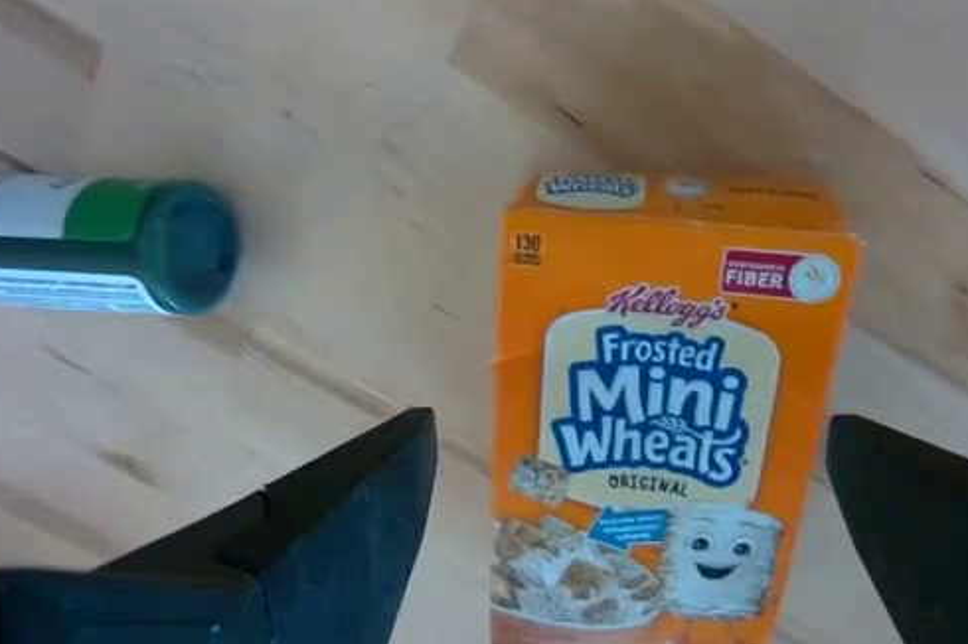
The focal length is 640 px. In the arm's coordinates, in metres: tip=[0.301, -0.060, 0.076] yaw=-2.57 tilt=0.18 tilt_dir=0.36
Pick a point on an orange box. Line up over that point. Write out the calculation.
Orange box: pixel (678, 277)
Where the gripper would land: (648, 375)
Error right in the picture: about 0.005 m
Error up in the picture: about 0.021 m
Picture right, in the arm's axes = (cos(yaw), sin(yaw)) = (cos(-2.57), sin(-2.57)) = (-0.841, -0.541)
Picture up, in the arm's axes = (-sin(yaw), cos(yaw)) = (0.541, -0.841)
Move = error right * picture right + error up * picture up = 0.005 * (-0.841, -0.541) + 0.021 * (0.541, -0.841) = (0.007, -0.020) m
Target = tip + move = (0.301, -0.060) + (0.007, -0.020) = (0.308, -0.080) m
Distance to move = sqrt(0.007^2 + (-0.020)^2) = 0.021 m
Lined up before moving (within 0.02 m)? 0.021 >= 0.02, so no
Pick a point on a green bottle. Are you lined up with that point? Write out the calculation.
Green bottle: pixel (54, 241)
Where the gripper would land: (648, 375)
Error right in the picture: about -0.140 m
Error up in the picture: about 0.026 m
Picture right, in the arm's axes = (cos(yaw), sin(yaw)) = (cos(-2.57), sin(-2.57)) = (-0.841, -0.541)
Picture up, in the arm's axes = (-sin(yaw), cos(yaw)) = (0.541, -0.841)
Move = error right * picture right + error up * picture up = -0.140 * (-0.841, -0.541) + 0.026 * (0.541, -0.841) = (0.132, 0.054) m
Target = tip + move = (0.301, -0.060) + (0.132, 0.054) = (0.433, -0.006) m
Distance to move = sqrt(0.132^2 + 0.054^2) = 0.143 m
Lined up (within 0.02 m)? 0.143 >= 0.02, so no
